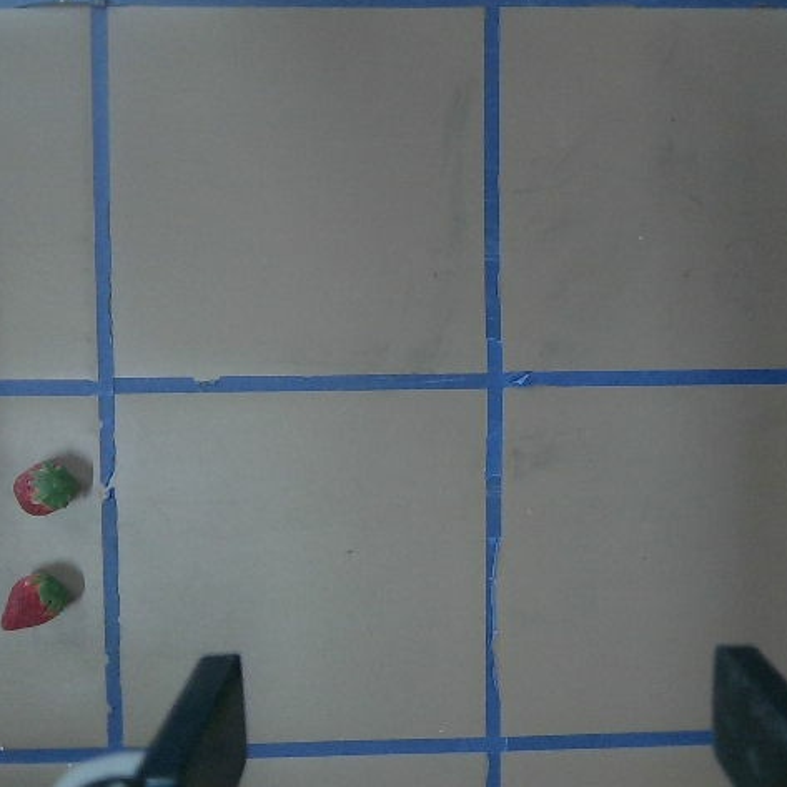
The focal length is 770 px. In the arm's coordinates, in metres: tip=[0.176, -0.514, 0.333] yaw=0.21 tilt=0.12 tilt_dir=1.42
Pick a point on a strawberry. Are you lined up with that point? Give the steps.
Strawberry: at (40, 596)
Spot straight below the gripper: (417, 487)
Offset right in the image ~ -0.233 m
Offset up in the image ~ -0.060 m
Image right, in the arm's axes = (cos(yaw), sin(yaw)) = (cos(0.21), sin(0.21)) = (0.978, 0.208)
Image up, in the arm's axes = (-sin(yaw), cos(yaw)) = (-0.208, 0.978)
Move = offset right * image right + offset up * image up = -0.233 * (0.978, 0.208) + (-0.060) * (-0.208, 0.978) = (-0.215, -0.107) m
Target = tip + move = (0.176, -0.514) + (-0.215, -0.107) = (-0.039, -0.621) m
Length of the move = sqrt((-0.215)**2 + (-0.107)**2) = 0.240 m
Lined up (within 0.02 m)? 0.240 >= 0.02, so no
